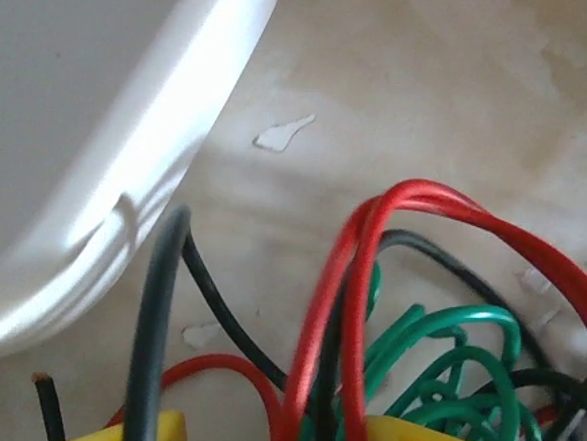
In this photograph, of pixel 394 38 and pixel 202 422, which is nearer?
pixel 202 422

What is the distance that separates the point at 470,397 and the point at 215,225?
6.9 cm

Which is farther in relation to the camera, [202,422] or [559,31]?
[559,31]

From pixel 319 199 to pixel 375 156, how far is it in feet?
0.059

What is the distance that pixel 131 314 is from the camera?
0.402 feet

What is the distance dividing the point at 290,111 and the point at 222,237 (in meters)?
0.037

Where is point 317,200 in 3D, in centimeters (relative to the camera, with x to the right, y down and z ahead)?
(0.6, -0.5, 13.1)

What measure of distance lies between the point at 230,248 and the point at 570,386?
7.8cm

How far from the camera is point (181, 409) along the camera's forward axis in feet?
0.387

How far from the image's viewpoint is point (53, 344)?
0.120 m

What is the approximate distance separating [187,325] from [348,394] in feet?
0.179

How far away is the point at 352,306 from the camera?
8.2 cm

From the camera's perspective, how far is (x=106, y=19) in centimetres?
13.7

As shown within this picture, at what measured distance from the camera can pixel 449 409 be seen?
0.358 feet

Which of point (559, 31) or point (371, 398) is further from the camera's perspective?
point (559, 31)

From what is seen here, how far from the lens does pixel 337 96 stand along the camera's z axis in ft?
0.453

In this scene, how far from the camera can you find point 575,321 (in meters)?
0.128

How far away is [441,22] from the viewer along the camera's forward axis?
14.5 cm

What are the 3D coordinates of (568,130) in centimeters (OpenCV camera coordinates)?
(7.0, -2.3, 14.0)

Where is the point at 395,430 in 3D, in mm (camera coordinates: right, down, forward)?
(16, 33, 83)

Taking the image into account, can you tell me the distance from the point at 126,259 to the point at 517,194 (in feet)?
0.316
